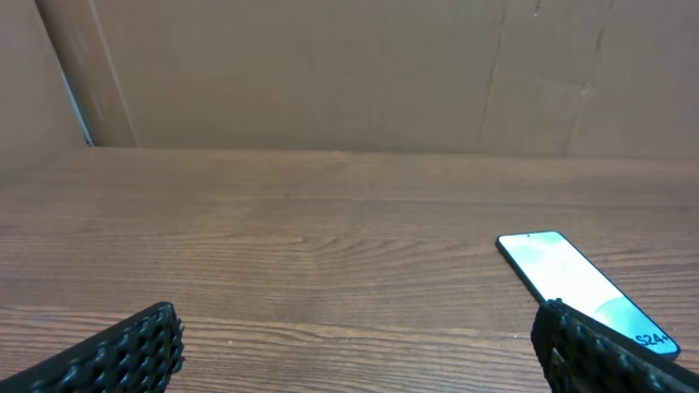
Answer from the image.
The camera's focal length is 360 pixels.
Prompt: How far does the arm still need to advance before the fingertips are even with the phone at (x=554, y=269)? Report lengths in millimetres.
Response: The forward distance from the fingertips along the gripper's axis to the phone at (x=554, y=269) is 207 mm.

Prompt: lateral offset of the phone at (x=554, y=269) from the gripper fingers? Report lengths in millimetres.
Response: Relative to the jaws, the side-to-side position of the phone at (x=554, y=269) is 199 mm to the right.

